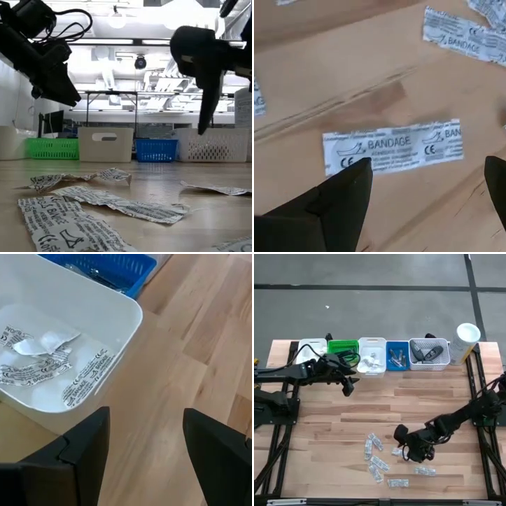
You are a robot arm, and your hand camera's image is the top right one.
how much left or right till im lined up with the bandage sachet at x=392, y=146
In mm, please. left 22 millimeters
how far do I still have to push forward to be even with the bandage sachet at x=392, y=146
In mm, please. approximately 31 millimeters
